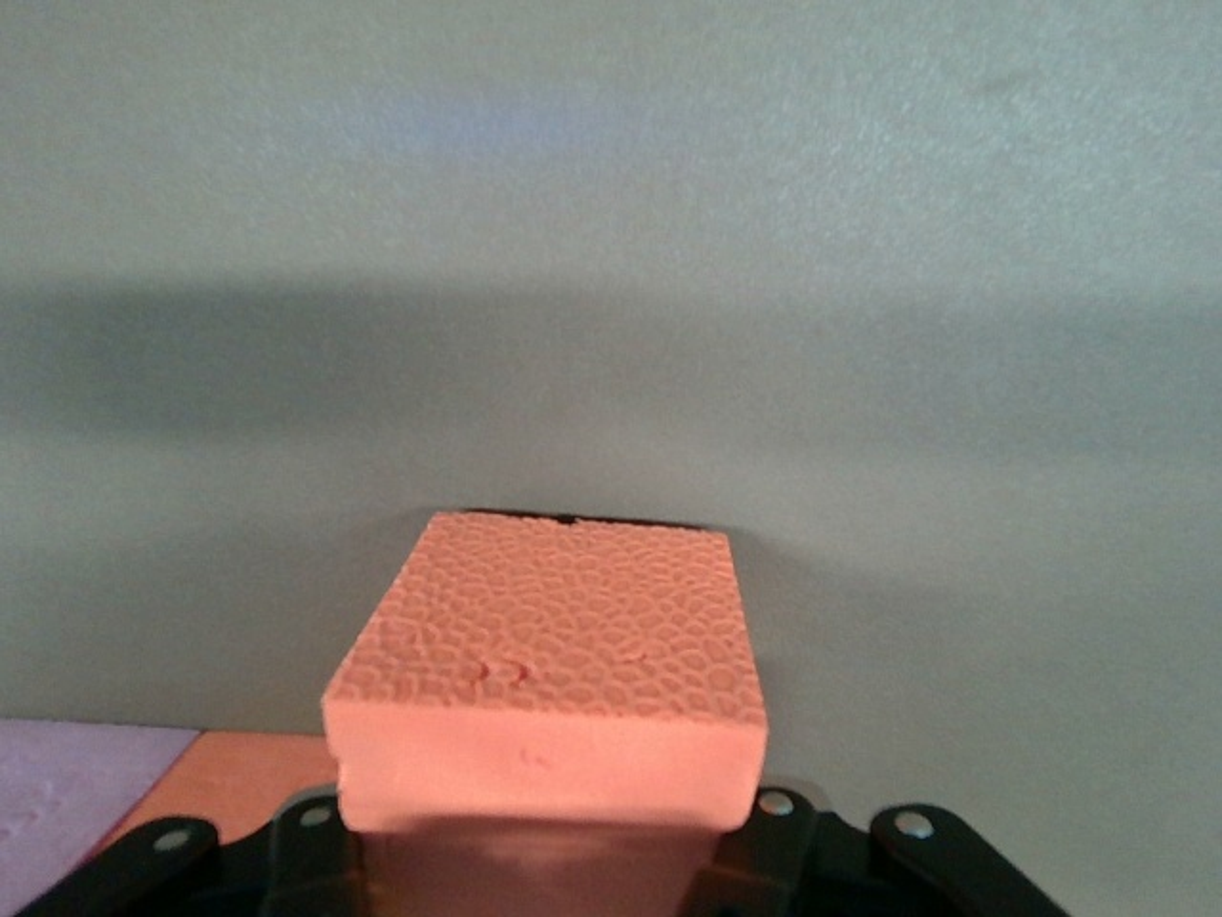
What's the grasp width for the orange block near <554, 669>?
A) 10.5 cm
B) 5.8 cm
B
How far is the orange block near <554, 669> from where the picture was taken?
A) 19.9 cm
B) 2.7 cm
C) 10.2 cm
D) 5.2 cm
C
